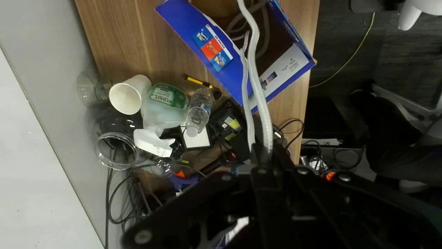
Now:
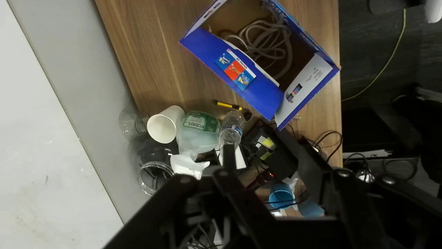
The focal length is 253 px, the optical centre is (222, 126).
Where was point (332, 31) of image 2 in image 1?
[310, 21]
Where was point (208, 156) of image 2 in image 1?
[172, 131]
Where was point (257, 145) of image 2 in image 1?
[223, 125]
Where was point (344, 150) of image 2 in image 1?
[302, 137]
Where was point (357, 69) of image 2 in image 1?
[324, 59]
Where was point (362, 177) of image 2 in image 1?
[314, 163]
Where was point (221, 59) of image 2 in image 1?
[198, 35]
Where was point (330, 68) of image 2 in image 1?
[307, 61]
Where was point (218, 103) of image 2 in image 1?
[188, 78]
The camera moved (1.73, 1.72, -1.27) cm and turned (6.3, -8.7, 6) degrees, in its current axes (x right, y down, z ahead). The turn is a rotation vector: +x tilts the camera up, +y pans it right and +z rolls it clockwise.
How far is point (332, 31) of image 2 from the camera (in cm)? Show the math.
In image 1: (310, 21)
Lens distortion: small
Corrected for the turn = (310, 21) rotated by (-6.3, 8.7, -6) degrees = (340, 36)
Shift in x = 340 - 332 = 8 px, too small to triangulate
Depth: about 63.5 cm
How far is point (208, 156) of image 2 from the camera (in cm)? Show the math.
In image 1: (172, 131)
Lens distortion: small
Corrected for the turn = (172, 131) rotated by (-6.3, 8.7, -6) degrees = (213, 162)
Shift in y = 162 - 156 = 6 px, too small to triangulate
Depth: about 79.7 cm
